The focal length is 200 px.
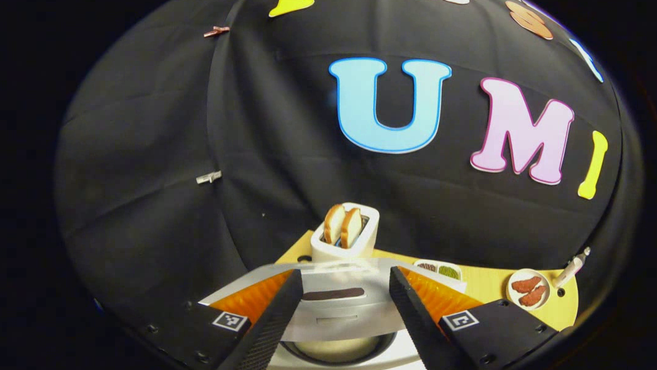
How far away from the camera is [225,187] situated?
75.6 cm

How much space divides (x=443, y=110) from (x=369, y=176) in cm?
30.6

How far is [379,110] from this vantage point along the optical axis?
480 mm

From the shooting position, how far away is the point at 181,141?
1.860ft

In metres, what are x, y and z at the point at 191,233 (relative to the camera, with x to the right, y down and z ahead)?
(-0.576, 0.220, 0.649)

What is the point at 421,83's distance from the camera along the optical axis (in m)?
0.397

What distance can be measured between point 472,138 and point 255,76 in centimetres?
71.0

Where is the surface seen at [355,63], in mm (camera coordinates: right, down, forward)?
(67, -383, 442)

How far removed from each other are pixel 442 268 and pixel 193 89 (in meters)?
1.104

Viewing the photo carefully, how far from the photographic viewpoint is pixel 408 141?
482 millimetres

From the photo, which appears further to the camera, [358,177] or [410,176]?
[358,177]

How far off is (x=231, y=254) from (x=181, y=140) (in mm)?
640

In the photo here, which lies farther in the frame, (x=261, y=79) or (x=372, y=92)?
(x=261, y=79)

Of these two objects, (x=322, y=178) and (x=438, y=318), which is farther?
(x=322, y=178)

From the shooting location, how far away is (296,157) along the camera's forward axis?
0.629m

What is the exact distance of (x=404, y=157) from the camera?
0.504 m

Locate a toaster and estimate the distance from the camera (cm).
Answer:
(345, 252), 38.9 cm

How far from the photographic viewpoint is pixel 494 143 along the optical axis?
37.0 cm
